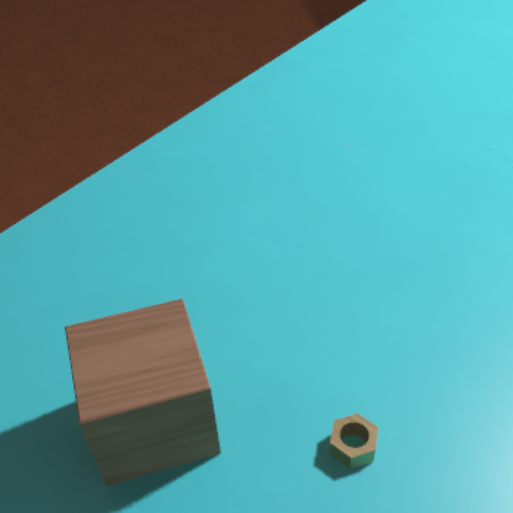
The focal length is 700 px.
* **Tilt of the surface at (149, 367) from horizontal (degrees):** 0
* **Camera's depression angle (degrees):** 44
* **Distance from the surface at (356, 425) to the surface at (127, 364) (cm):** 10.1
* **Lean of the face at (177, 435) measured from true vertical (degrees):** 0
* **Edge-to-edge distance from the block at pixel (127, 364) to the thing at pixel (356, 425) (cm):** 4.7
